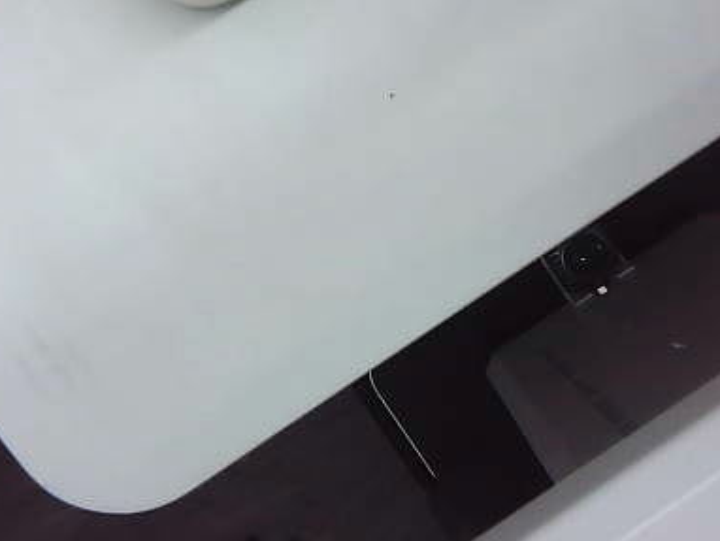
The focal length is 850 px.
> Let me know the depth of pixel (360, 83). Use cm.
34.7 cm
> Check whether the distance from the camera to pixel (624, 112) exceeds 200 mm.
yep
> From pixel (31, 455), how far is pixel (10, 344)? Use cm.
4.8 cm
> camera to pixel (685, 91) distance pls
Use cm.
35.8 cm
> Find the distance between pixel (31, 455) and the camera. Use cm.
36.2 cm
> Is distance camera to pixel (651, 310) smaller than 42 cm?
nope
